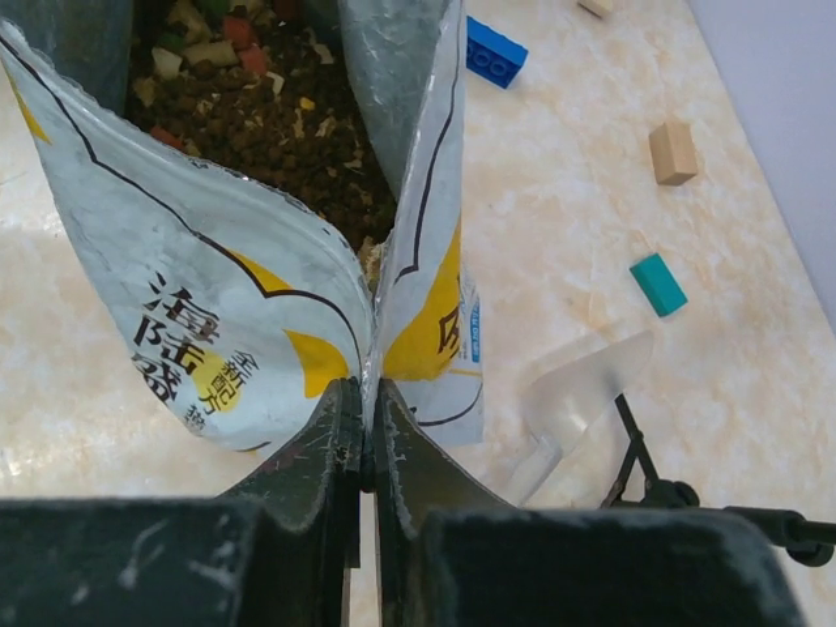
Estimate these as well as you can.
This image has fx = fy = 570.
Prompt: In the approach direction, what's the distance between the fingertips and the teal block at column 652, row 274? Use inches. No need to be exact. Digits only.
Response: 10

Prompt: Check whether the bag at column 252, row 320 sits less than 3 inches away from the jaw tips. (yes/no)
Response: yes

Prompt: Please find the distance between the blue brick at column 494, row 52 and the gripper's fingertips. Use inches. No need to be exact. Digits only.
Response: 16

Prompt: Is the fingertip distance to the black tripod at column 810, row 538 shorter than 8 inches? (yes/no)
Response: no

Prompt: Left/right offset of the teal block at column 652, row 274 with respect to the end effector? Use inches. No need to be exact. Digits only. Positive means left.
Response: -9

